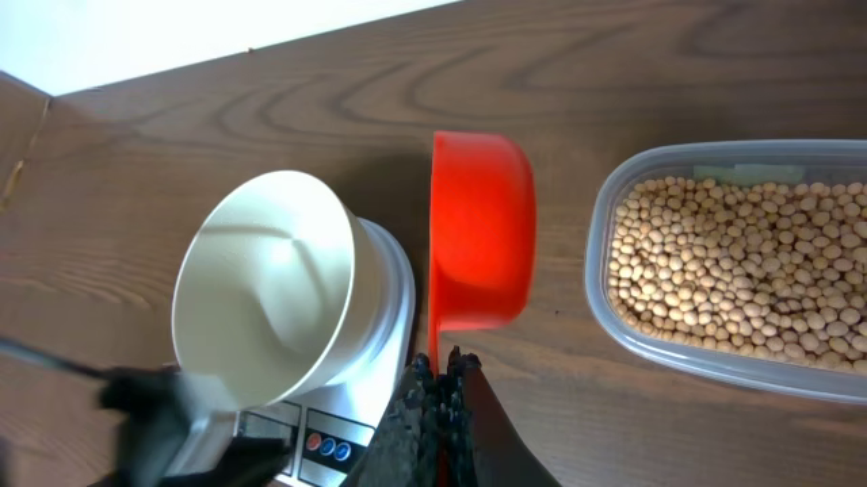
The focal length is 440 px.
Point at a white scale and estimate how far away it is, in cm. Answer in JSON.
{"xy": [327, 420], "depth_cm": 34.1}
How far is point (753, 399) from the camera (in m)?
0.25
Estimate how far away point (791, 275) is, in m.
0.22
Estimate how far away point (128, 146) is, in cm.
64.7
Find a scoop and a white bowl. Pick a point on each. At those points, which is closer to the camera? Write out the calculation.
Scoop: at (482, 194), depth ≈ 9.6 cm
White bowl: at (275, 306), depth ≈ 37.2 cm
Depths: 9.6 < 37.2
Closer: scoop
